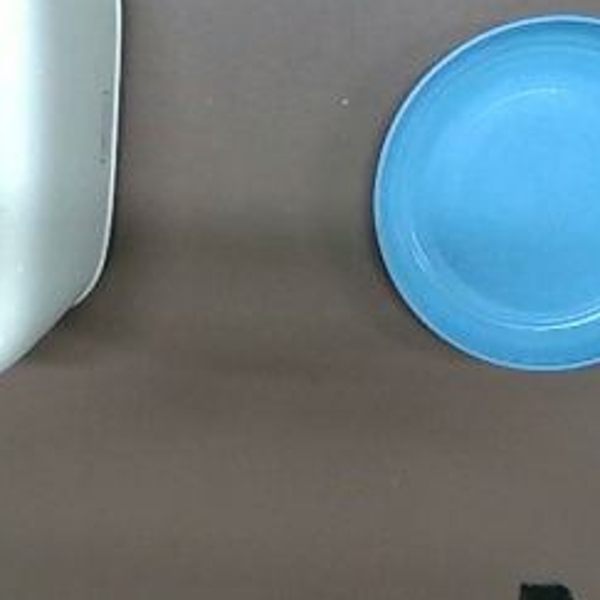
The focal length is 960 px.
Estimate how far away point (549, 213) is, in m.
0.549
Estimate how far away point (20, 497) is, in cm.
59.6
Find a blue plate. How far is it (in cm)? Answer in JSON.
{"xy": [556, 169], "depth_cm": 54.3}
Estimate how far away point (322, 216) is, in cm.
55.5
